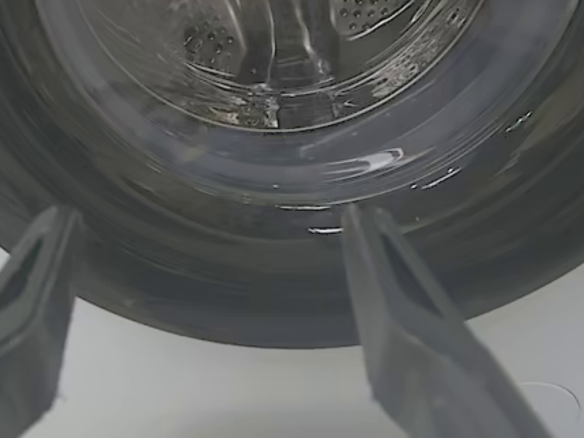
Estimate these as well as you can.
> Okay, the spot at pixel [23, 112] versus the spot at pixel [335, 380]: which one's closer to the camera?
The spot at pixel [23, 112].
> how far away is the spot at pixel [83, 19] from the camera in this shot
38.8 centimetres.
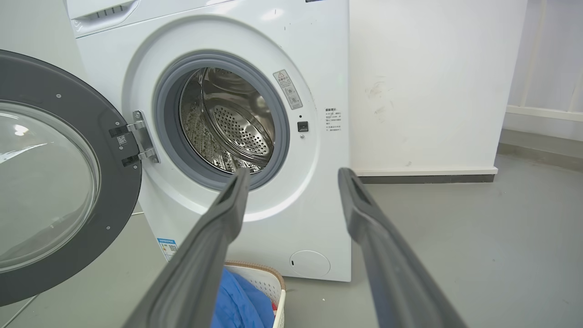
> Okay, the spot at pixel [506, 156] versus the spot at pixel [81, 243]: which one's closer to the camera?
The spot at pixel [81, 243].
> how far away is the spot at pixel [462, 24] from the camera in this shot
79.5 centimetres.
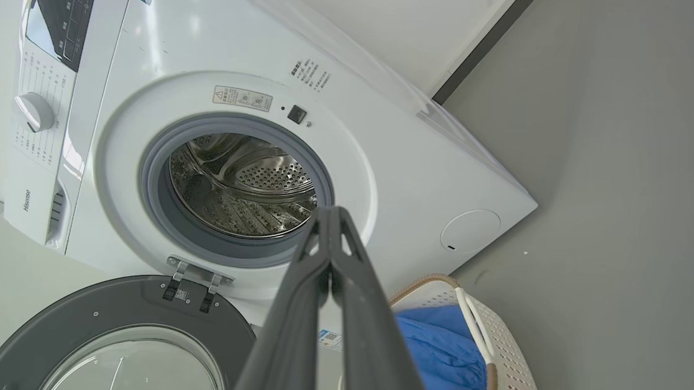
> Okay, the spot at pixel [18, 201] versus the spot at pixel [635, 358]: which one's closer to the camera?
The spot at pixel [635, 358].
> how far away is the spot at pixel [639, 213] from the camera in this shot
47.6 centimetres.
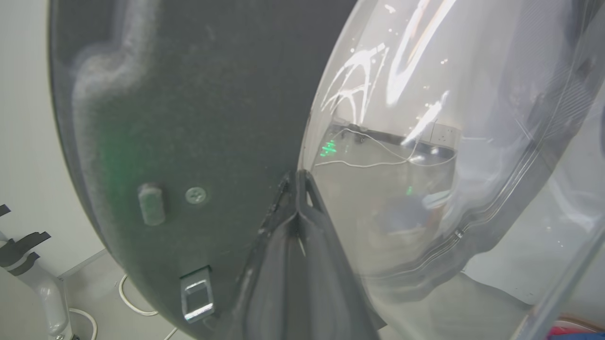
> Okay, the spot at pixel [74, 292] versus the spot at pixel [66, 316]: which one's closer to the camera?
The spot at pixel [66, 316].
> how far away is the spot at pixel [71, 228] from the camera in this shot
67.7 centimetres.
